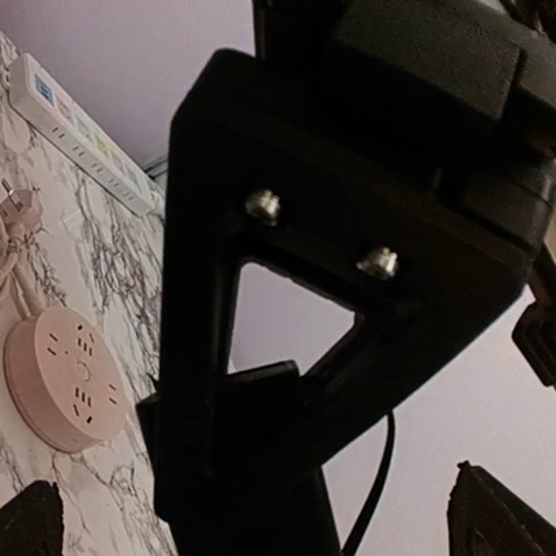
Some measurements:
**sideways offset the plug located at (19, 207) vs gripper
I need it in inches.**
6.6 in to the left

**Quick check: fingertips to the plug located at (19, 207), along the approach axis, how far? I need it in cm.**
Approximately 25.0 cm

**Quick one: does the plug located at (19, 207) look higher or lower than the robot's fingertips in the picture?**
Higher

